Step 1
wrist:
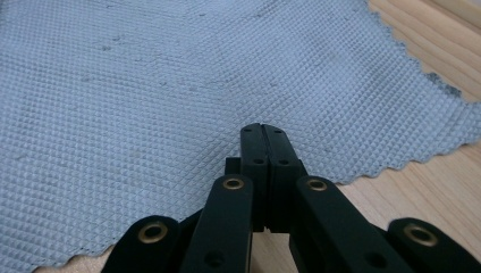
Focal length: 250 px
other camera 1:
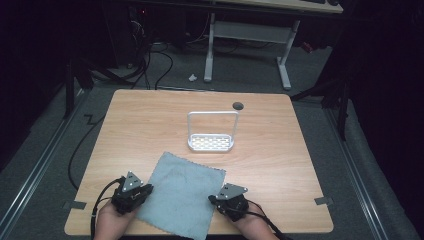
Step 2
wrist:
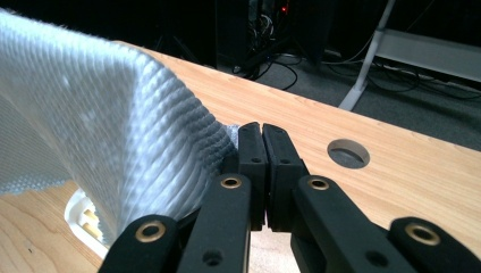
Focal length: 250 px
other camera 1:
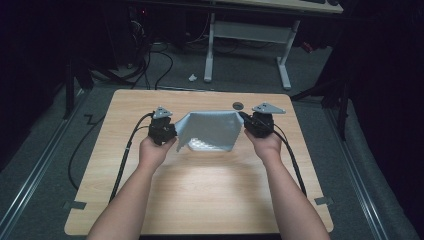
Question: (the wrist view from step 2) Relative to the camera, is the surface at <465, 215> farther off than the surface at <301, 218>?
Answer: Yes.

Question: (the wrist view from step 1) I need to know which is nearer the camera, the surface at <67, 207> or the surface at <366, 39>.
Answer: surface at <67, 207>

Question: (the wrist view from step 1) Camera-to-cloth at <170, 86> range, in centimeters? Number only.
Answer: 13

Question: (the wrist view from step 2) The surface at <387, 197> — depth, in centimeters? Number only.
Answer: 25

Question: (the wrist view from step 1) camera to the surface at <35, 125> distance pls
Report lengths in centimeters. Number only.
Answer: 12

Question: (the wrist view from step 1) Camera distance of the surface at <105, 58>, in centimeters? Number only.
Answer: 14

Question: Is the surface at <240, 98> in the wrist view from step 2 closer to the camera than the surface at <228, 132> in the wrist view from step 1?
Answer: No.

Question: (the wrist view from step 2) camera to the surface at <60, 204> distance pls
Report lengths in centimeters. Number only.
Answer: 25

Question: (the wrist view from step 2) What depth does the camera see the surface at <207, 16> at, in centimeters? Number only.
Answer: 139

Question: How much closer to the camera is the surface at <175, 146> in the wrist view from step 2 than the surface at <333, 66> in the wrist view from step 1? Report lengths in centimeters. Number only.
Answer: 6

